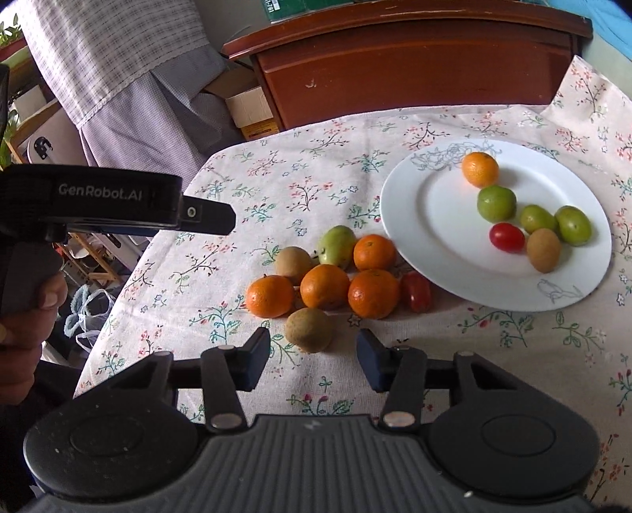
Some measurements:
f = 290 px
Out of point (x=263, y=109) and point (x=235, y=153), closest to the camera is point (x=235, y=153).
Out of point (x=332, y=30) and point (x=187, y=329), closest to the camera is point (x=187, y=329).
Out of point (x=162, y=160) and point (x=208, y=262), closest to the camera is point (x=208, y=262).
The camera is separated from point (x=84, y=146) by 47.3 cm.
